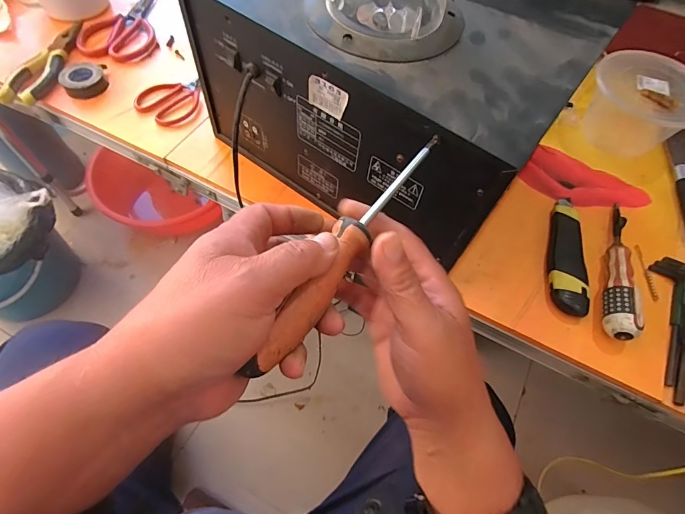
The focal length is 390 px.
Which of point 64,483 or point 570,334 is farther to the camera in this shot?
point 570,334

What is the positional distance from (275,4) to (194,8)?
85mm

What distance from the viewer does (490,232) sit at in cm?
46.9

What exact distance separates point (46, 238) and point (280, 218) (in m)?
0.780

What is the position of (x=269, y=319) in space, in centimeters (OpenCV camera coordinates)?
(-3.5, 3.0, 18.7)

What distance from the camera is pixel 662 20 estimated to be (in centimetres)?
55.4

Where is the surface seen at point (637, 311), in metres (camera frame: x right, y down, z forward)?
(0.289, 0.054, 0.383)

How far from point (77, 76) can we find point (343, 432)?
0.766 metres

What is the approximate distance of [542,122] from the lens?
28.3cm

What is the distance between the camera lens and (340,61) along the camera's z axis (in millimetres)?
304

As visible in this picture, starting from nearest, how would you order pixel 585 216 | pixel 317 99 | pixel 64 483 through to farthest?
1. pixel 64 483
2. pixel 317 99
3. pixel 585 216

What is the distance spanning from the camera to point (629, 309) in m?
0.382

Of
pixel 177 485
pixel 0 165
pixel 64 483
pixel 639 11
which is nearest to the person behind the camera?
pixel 64 483

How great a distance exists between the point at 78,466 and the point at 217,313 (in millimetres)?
89

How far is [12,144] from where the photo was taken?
82.6cm

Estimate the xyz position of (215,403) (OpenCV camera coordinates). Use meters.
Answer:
(-0.064, 0.074, 0.197)

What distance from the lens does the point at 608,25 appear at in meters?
0.353

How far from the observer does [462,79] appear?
0.988 feet

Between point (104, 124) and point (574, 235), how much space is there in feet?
1.982

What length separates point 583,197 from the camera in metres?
0.499

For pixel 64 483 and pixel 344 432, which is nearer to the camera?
pixel 64 483

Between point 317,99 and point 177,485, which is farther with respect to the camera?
point 177,485

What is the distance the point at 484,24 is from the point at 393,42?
95 millimetres
